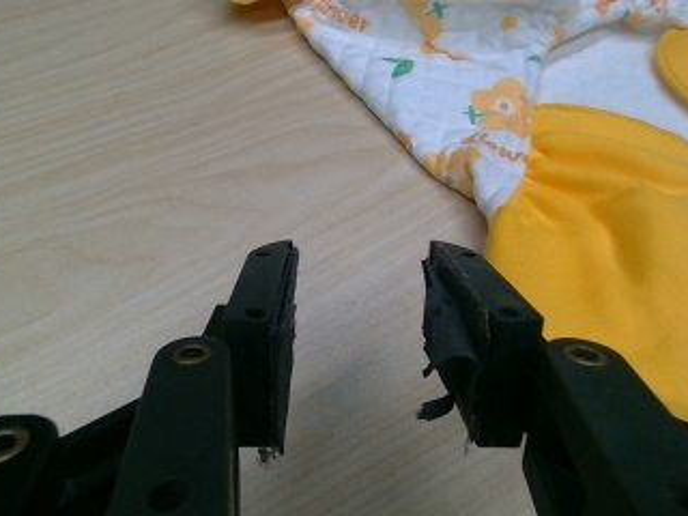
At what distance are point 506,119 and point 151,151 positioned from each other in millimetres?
133

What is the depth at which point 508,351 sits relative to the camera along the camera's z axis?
0.07 meters

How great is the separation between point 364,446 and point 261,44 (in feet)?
0.58

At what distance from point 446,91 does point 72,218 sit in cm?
14.4

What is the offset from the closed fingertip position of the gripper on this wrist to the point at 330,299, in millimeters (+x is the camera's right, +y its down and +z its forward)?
(-9, 5, 27)

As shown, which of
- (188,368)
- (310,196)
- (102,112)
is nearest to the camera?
(188,368)

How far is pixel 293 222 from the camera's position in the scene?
156mm

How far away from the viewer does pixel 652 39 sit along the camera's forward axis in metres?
0.21

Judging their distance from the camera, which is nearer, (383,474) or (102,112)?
(383,474)

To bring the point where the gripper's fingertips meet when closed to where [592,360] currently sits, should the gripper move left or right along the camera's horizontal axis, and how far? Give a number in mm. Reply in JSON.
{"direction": "right", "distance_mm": 32}

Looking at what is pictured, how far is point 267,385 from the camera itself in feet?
0.24

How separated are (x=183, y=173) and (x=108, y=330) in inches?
2.47

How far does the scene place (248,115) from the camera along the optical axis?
184mm

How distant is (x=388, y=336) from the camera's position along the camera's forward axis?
0.14 metres

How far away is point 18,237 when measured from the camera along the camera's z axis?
0.15m

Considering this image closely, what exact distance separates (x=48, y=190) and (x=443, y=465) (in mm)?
156

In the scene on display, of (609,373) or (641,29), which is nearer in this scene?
(609,373)

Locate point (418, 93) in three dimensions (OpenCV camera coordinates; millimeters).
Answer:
(28, -63, 181)

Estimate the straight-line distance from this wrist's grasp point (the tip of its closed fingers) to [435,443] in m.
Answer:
0.04

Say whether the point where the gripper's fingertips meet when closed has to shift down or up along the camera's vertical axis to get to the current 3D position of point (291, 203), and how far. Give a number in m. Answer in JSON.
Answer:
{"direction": "up", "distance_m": 0.026}

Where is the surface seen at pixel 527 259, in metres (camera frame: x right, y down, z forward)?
(0.053, 0.000, 0.138)

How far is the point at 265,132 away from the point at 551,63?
0.12 metres

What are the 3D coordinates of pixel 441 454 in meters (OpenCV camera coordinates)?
(0.024, 0.049, 0.118)

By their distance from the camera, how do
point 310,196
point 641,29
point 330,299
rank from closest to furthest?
point 330,299 → point 310,196 → point 641,29

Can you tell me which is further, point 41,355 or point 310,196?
point 310,196

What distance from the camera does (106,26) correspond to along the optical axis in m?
0.21

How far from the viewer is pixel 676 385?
12.4 centimetres
